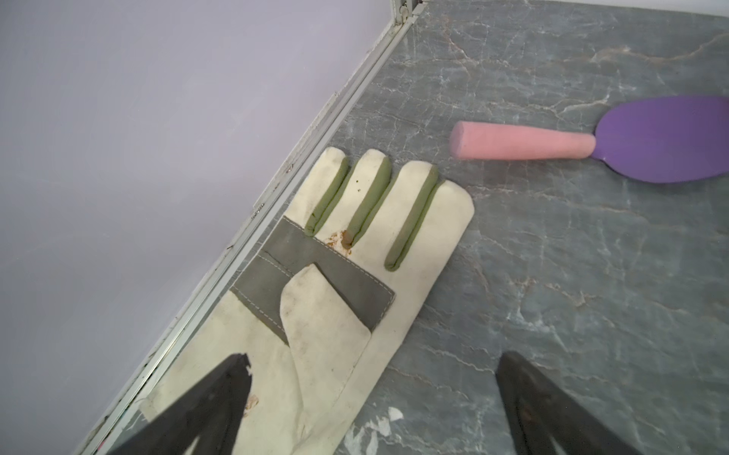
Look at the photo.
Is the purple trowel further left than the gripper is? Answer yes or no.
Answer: No.
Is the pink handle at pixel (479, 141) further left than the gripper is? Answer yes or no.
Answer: No.
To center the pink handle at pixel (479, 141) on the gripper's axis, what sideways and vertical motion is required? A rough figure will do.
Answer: Right: 8 cm; up: 5 cm.
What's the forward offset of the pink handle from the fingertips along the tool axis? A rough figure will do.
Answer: Approximately 13 cm.
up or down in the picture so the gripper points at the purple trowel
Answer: Up.
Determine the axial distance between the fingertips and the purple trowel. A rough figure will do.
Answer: Approximately 13 cm.
